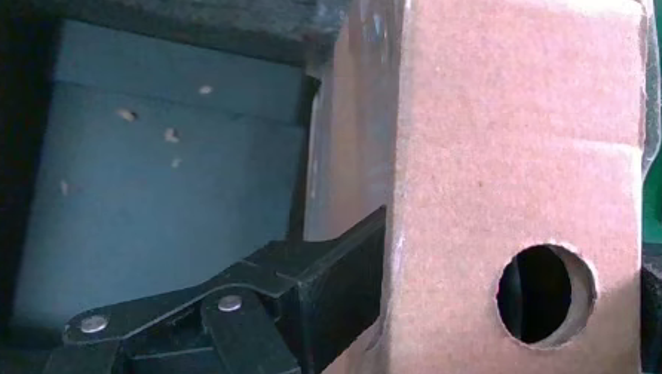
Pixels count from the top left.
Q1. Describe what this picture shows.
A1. A black gripper is next to a brown cardboard box with a hole in it, with a dark bluish-grey surface dotted with small pale bits to the left.

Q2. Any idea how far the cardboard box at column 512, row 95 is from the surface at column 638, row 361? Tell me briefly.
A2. Around 5.7 centimetres.

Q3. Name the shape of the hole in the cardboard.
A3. Round

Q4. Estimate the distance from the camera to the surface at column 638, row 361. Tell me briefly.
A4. Looks like 11.7 centimetres.

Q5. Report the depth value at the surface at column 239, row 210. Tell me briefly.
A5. About 49.2 centimetres from the camera.

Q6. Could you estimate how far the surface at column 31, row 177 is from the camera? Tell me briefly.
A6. 49.4 centimetres.

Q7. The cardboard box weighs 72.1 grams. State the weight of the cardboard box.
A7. The cardboard box weighs 72.1 grams.

